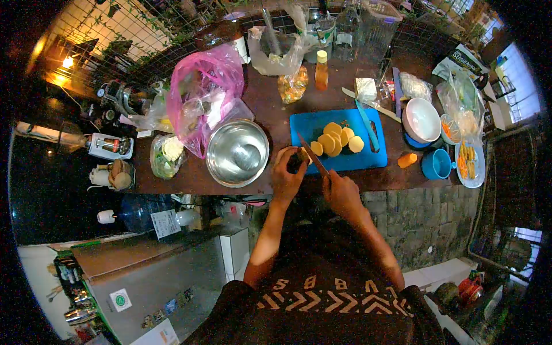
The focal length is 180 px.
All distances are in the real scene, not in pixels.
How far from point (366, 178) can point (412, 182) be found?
165 mm

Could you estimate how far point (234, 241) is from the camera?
118.5 centimetres

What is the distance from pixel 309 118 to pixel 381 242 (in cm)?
42.2

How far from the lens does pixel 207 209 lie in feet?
3.668

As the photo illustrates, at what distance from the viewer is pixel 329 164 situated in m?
0.512

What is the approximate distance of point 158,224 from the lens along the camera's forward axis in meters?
0.838

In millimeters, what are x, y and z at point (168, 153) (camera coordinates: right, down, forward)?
(-410, -93, 564)

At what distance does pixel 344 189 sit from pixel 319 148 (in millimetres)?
142

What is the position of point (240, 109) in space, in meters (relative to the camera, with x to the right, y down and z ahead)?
(-0.131, -0.234, 0.565)

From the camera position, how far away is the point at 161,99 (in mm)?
550

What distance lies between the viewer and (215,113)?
0.565 m

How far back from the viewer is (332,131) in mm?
479

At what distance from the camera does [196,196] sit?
1049mm

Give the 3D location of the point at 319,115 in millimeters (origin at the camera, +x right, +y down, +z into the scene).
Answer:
(128, -193, 518)

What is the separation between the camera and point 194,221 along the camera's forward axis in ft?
3.552

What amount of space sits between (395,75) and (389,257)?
61.5 cm
